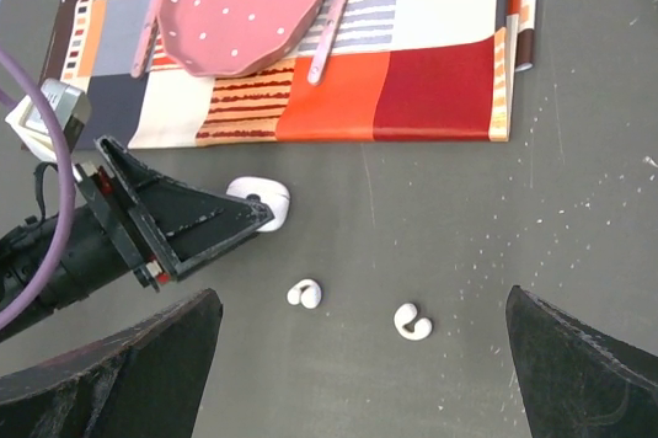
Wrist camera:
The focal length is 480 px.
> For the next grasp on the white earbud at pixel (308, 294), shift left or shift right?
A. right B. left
B. left
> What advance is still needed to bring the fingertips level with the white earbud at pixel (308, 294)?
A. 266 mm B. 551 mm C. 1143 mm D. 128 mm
D. 128 mm
